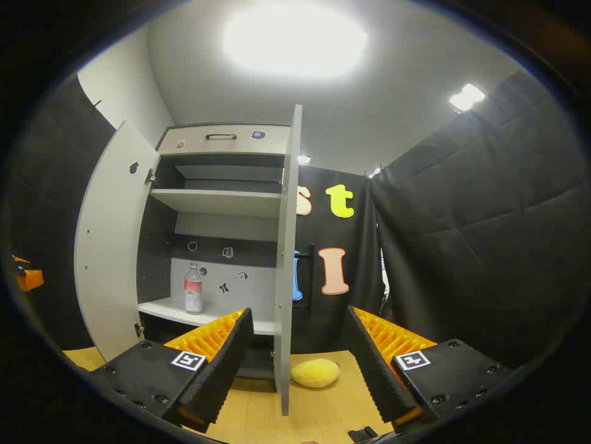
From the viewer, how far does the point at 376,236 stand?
1.156 meters

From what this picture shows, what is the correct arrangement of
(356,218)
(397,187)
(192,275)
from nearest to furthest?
(192,275) < (397,187) < (356,218)

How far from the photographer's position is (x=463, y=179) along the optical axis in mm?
586

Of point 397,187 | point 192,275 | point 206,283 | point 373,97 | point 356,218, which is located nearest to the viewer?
point 192,275

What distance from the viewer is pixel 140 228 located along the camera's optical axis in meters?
0.539

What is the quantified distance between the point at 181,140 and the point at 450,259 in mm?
1248

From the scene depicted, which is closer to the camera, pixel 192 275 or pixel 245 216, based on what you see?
pixel 192 275

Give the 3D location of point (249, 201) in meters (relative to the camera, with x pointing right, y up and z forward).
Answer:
(-0.166, 0.083, 0.694)

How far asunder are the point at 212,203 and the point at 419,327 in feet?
3.657

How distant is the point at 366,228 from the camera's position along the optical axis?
1.181 m

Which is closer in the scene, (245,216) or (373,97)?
(245,216)

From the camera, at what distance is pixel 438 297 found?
620 mm

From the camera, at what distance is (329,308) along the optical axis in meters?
0.963

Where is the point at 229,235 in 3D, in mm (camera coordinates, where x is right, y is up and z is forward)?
(-303, -72, 869)

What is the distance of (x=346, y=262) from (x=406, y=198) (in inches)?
21.15

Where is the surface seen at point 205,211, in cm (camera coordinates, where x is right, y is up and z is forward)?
(-42.0, 5.8, 84.4)

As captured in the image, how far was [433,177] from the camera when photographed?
2.513 ft

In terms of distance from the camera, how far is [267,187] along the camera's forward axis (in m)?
0.948

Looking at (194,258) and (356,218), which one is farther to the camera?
(356,218)

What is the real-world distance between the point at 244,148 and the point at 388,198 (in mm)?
896

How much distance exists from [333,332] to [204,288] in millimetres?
736

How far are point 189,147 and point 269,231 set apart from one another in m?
0.553

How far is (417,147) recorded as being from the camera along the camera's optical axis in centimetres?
90.2
